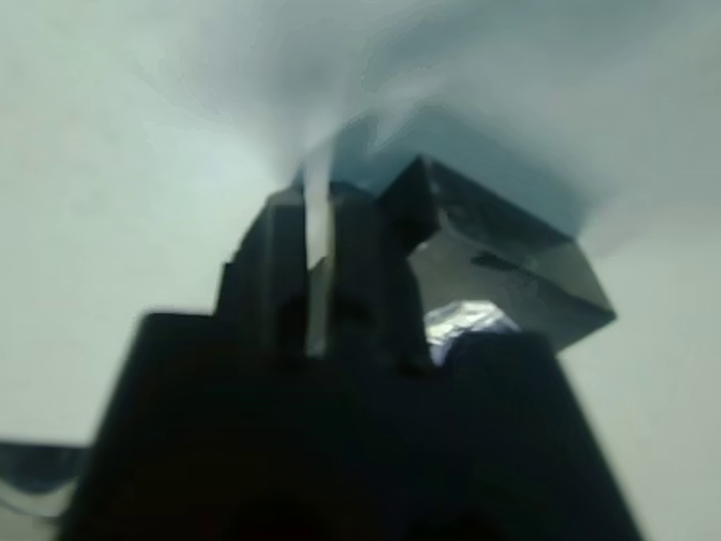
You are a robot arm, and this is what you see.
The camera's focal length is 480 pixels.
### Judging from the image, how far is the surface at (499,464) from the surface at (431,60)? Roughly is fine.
The surface at (499,464) and the surface at (431,60) are 8cm apart.

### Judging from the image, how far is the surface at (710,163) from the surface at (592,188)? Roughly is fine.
The surface at (710,163) and the surface at (592,188) are 3cm apart.

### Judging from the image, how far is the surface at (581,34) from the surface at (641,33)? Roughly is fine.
The surface at (581,34) and the surface at (641,33) are 1cm apart.

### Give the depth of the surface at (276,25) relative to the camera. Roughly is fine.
From the lens, the surface at (276,25) is about 9cm away.

